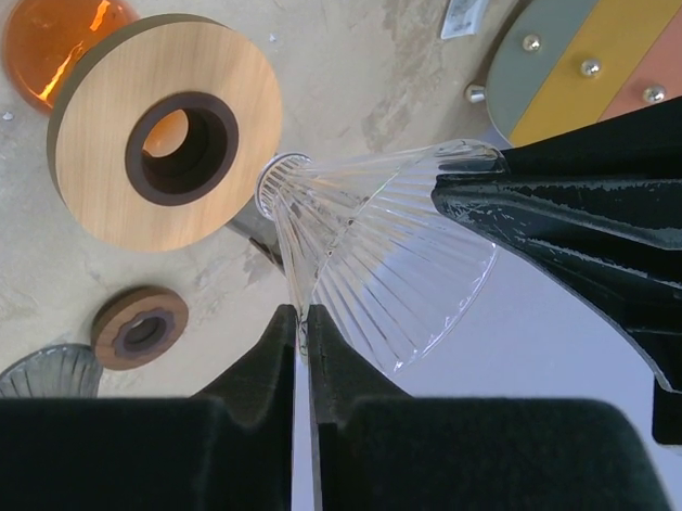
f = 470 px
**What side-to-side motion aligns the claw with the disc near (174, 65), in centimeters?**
left 5.4 cm

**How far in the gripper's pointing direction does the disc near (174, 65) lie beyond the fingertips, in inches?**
about 4.2 in

